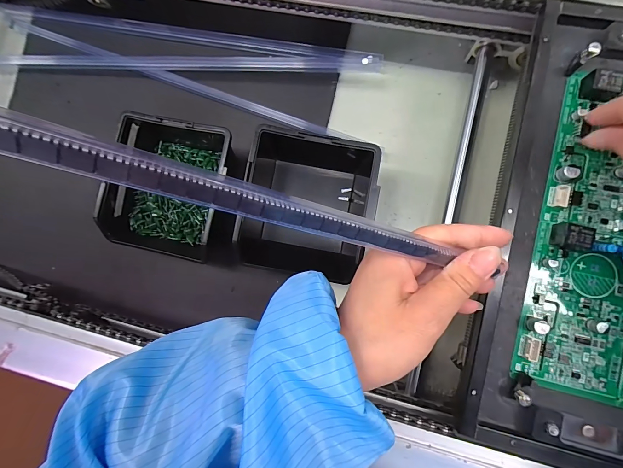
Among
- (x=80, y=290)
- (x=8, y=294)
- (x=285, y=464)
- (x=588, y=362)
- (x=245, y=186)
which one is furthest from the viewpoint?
(x=80, y=290)

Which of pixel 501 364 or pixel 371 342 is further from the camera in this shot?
pixel 501 364

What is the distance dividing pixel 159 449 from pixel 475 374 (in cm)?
20.7

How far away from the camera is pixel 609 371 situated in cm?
22.0

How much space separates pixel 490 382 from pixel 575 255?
111 mm

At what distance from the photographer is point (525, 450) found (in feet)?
0.698

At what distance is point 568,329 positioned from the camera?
0.225 meters

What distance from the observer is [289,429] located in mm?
157

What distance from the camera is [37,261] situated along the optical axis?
1.516 feet

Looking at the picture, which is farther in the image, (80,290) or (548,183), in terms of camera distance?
(80,290)

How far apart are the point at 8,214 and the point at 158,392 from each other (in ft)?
1.473

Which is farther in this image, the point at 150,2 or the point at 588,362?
the point at 150,2

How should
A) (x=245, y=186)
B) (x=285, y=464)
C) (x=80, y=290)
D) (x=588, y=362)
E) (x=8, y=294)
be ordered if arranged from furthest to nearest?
(x=80, y=290), (x=8, y=294), (x=588, y=362), (x=285, y=464), (x=245, y=186)

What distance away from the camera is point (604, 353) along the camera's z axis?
22.1 cm

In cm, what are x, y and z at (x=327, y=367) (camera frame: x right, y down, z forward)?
(0.8, 6.4, 15.0)

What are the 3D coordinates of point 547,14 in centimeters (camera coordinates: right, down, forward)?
(17.6, -16.4, 23.3)

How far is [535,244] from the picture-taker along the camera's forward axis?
0.766 feet

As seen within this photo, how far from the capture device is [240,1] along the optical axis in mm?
310

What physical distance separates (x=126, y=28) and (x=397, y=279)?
1.477 feet

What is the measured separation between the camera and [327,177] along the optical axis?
0.355 meters

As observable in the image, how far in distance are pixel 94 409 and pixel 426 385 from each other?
301mm

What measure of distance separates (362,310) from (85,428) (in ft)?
0.567

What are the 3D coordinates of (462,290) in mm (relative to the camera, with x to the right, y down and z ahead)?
(82, 31, 170)
